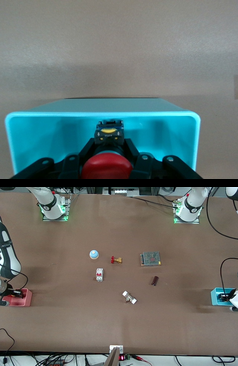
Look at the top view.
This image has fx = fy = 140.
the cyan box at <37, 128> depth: 13.2 cm
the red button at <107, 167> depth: 9.5 cm
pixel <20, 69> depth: 16.8 cm
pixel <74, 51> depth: 16.3 cm
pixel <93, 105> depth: 13.1 cm
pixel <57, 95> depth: 17.2 cm
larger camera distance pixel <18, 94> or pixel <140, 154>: Pixel <18, 94>
